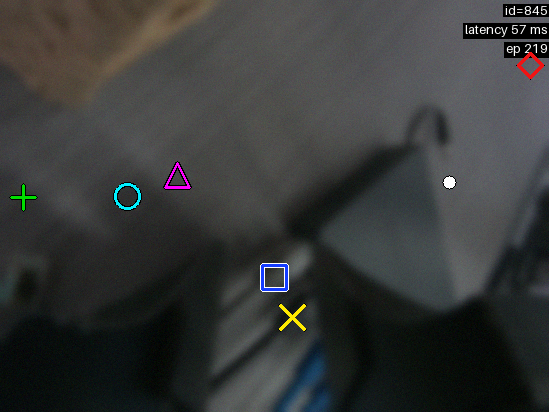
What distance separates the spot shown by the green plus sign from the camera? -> 10.8 cm.
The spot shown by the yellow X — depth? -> 17.0 cm.
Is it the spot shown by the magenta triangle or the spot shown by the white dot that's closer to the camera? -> The spot shown by the magenta triangle.
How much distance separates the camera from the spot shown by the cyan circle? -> 12.8 cm.
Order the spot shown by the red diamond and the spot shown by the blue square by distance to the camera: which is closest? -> The spot shown by the blue square.
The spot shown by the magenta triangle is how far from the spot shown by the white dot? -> 24.0 cm.
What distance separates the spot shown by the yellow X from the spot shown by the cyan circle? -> 9.7 cm.
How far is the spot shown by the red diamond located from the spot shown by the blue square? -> 42.4 cm.
